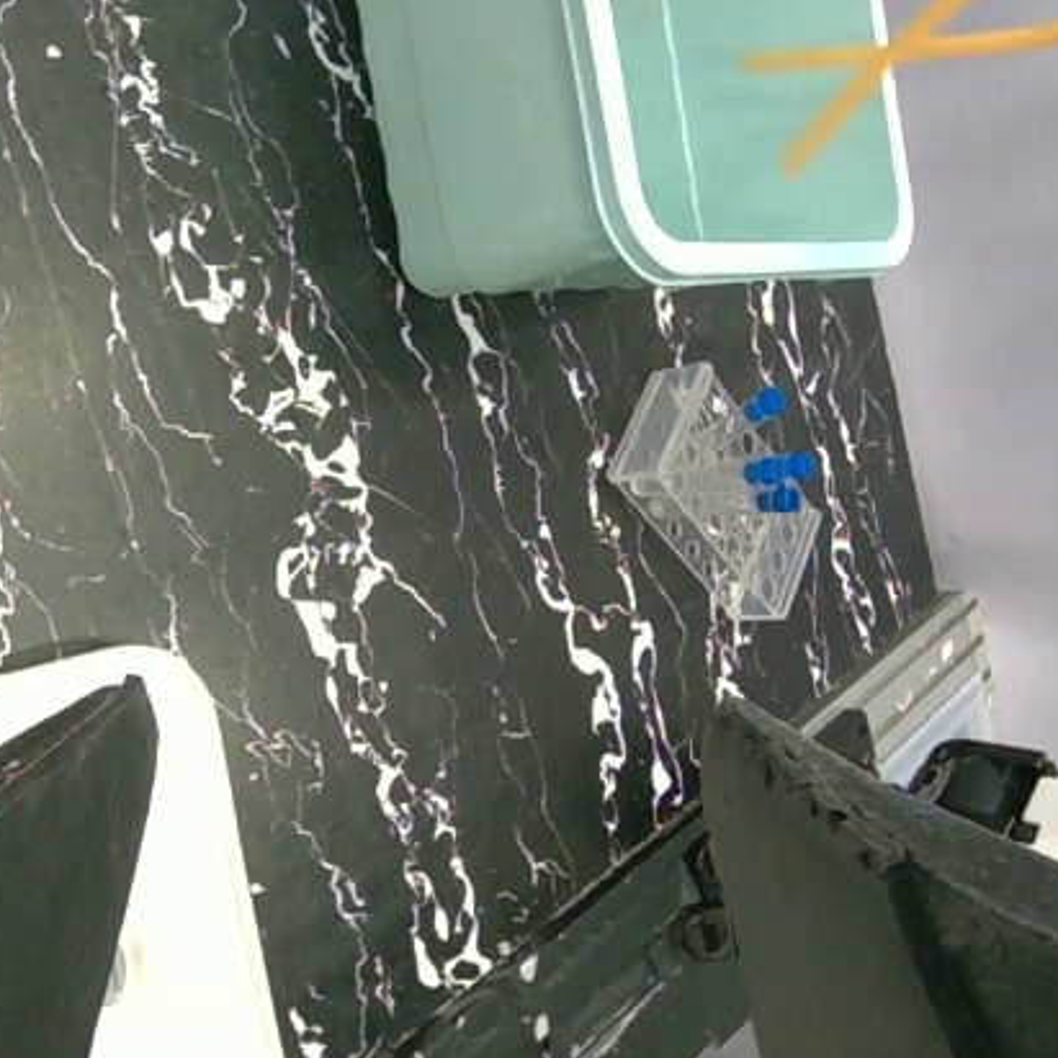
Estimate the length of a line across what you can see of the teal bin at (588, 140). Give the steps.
Physical span ≈ 23.1 cm
Edge pixels: (378, 116), (895, 95)
Apparent span = sqrt((895 - 378)^2 + (116 - 95)^2) = 517 px
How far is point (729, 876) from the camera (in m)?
0.129
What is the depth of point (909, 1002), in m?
0.081
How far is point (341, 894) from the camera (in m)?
0.456
